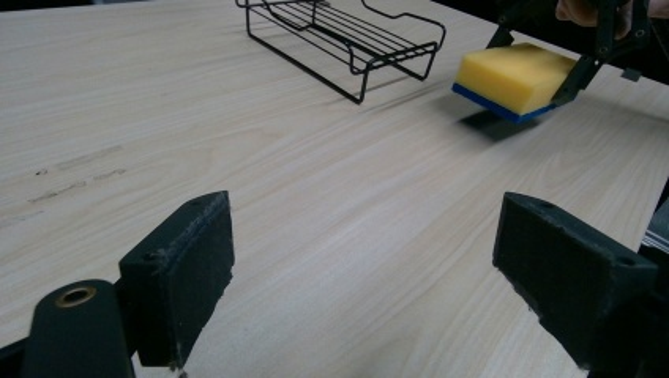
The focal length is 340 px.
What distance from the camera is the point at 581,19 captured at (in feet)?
1.016

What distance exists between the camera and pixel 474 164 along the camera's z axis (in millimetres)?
282

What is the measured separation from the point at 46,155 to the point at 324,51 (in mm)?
295

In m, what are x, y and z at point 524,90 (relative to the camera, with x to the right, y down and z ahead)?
(0.143, -0.075, 0.257)

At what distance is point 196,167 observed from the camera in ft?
0.784

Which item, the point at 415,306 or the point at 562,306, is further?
the point at 415,306

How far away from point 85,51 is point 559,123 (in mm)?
488

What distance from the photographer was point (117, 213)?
0.202 metres

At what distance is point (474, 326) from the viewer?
177mm

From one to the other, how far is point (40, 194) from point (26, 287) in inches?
2.63

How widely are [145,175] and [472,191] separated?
0.759 ft

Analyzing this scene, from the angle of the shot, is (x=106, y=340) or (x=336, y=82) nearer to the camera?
(x=106, y=340)

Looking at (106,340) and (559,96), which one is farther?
(559,96)

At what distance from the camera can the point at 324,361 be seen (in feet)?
0.513

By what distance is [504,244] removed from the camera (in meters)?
0.094

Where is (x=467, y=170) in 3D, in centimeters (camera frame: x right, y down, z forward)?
(10.7, -1.5, 27.5)

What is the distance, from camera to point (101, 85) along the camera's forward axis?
0.981 ft
